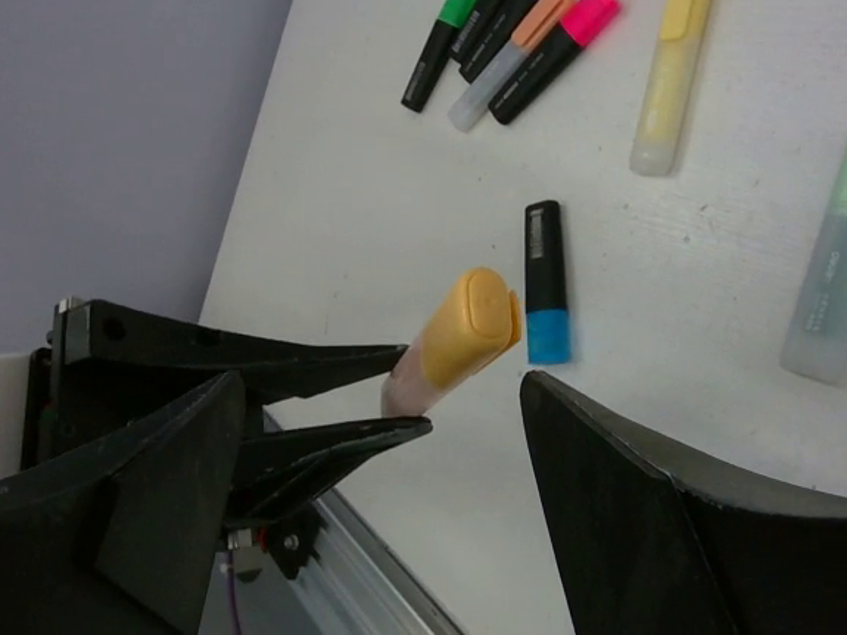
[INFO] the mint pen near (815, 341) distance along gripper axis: 69 millimeters
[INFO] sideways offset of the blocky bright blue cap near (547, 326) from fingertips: right by 99 millimeters
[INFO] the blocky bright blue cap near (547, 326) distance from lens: 355 millimeters
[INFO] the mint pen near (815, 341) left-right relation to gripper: right
